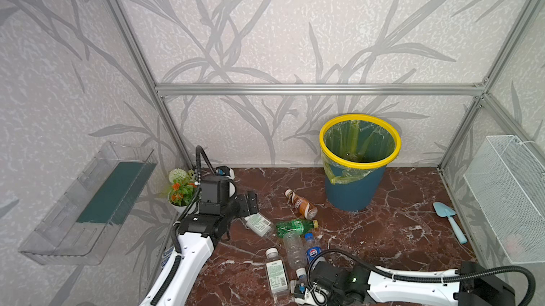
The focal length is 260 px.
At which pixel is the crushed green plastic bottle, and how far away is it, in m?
(294, 225), 0.996 m
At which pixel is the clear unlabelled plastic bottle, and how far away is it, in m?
(294, 242), 0.928 m
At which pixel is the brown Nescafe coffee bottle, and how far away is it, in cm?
(302, 208), 102.8 cm
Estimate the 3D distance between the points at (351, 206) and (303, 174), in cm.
26.8
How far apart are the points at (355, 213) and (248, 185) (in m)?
0.485
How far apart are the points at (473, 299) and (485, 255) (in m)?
0.703
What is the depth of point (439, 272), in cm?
49.6
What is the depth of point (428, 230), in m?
1.028
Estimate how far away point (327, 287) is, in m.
0.653
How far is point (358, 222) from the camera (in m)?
1.050
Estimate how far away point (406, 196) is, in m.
1.137
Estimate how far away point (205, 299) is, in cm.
85.6
